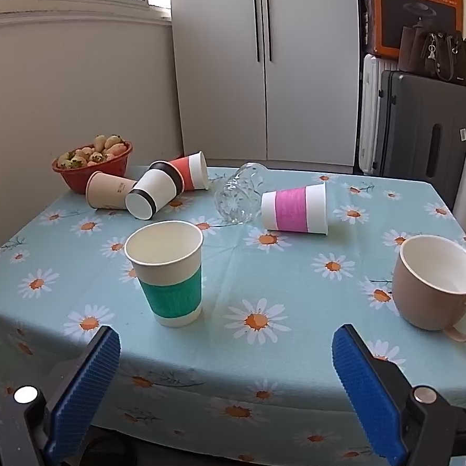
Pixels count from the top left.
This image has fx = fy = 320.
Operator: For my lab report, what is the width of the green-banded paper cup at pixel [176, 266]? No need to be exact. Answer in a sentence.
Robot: From the image, the width of the green-banded paper cup at pixel [176, 266] is estimated at 6 centimeters.
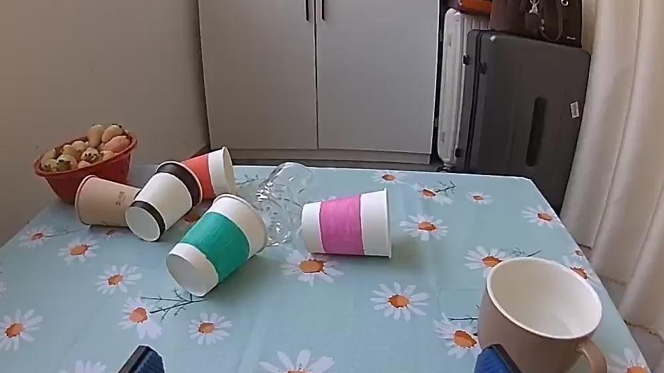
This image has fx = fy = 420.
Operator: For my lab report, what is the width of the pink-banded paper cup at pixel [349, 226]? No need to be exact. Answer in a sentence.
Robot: From the image, the width of the pink-banded paper cup at pixel [349, 226] is estimated at 6 centimeters.
